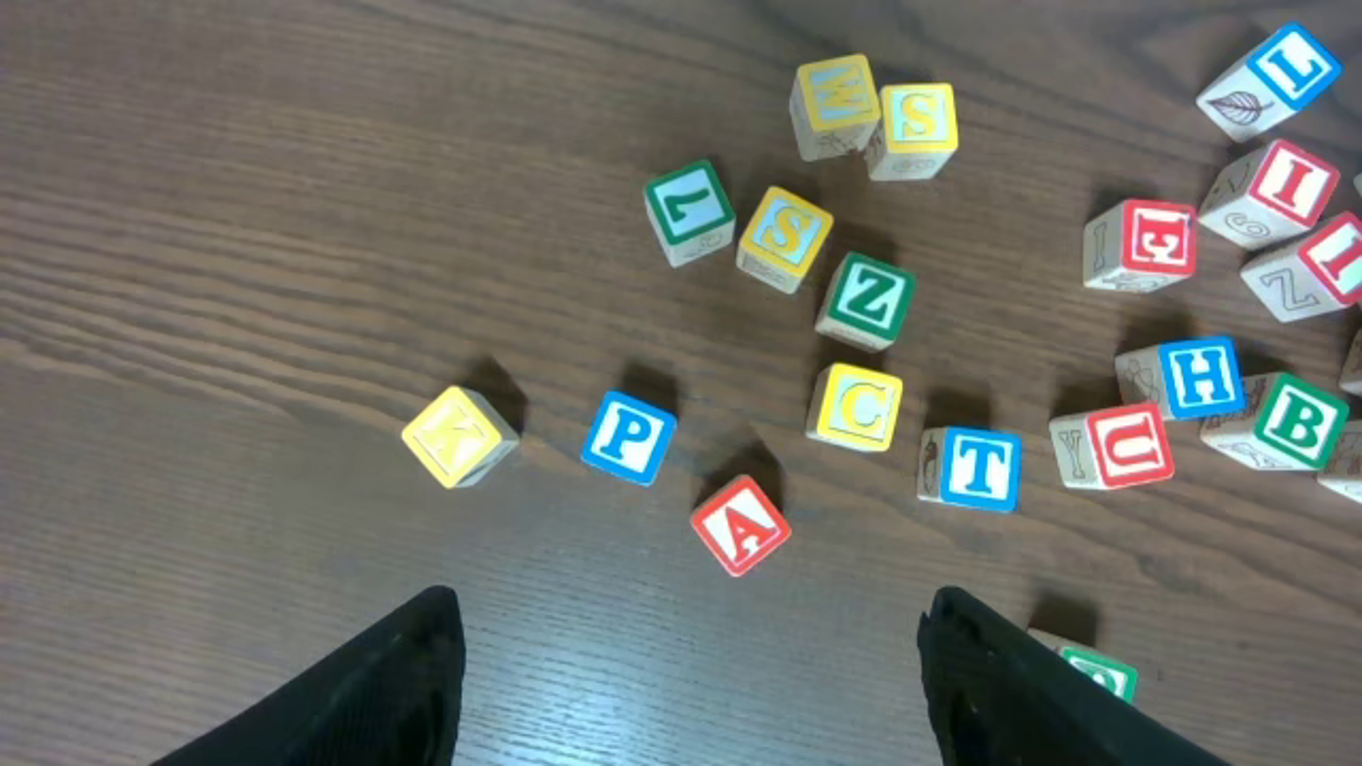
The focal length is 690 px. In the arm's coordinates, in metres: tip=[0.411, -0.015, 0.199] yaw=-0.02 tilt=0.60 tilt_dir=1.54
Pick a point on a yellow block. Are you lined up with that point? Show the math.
Yellow block: at (452, 435)
Going straight down, the gripper lands at: (678, 531)
Error right in the picture ≈ -0.091 m
Error up in the picture ≈ 0.039 m
Picture right, in the arm's axes = (cos(yaw), sin(yaw)) = (cos(-0.02), sin(-0.02)) = (1.000, -0.020)
Picture up, in the arm's axes = (-sin(yaw), cos(yaw)) = (0.020, 1.000)
Move = error right * picture right + error up * picture up = -0.091 * (1.000, -0.020) + 0.039 * (0.020, 1.000) = (-0.090, 0.041) m
Goal = tip + move = (0.411, -0.015) + (-0.090, 0.041) = (0.321, 0.026) m
Length of the move = sqrt((-0.090)^2 + 0.041^2) = 0.099 m
Lined up (within 0.02 m)? 0.099 >= 0.02, so no
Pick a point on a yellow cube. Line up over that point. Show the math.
Yellow cube: at (792, 224)
Going straight down, the gripper lands at: (678, 531)
Error right in the picture ≈ 0.045 m
Error up in the picture ≈ 0.126 m
Picture right, in the arm's axes = (cos(yaw), sin(yaw)) = (cos(-0.02), sin(-0.02)) = (1.000, -0.020)
Picture up, in the arm's axes = (-sin(yaw), cos(yaw)) = (0.020, 1.000)
Move = error right * picture right + error up * picture up = 0.045 * (1.000, -0.020) + 0.126 * (0.020, 1.000) = (0.048, 0.125) m
Goal = tip + move = (0.411, -0.015) + (0.048, 0.125) = (0.459, 0.110) m
Length of the move = sqrt(0.048^2 + 0.125^2) = 0.134 m
Lined up before moving (within 0.02 m)? 0.134 >= 0.02, so no
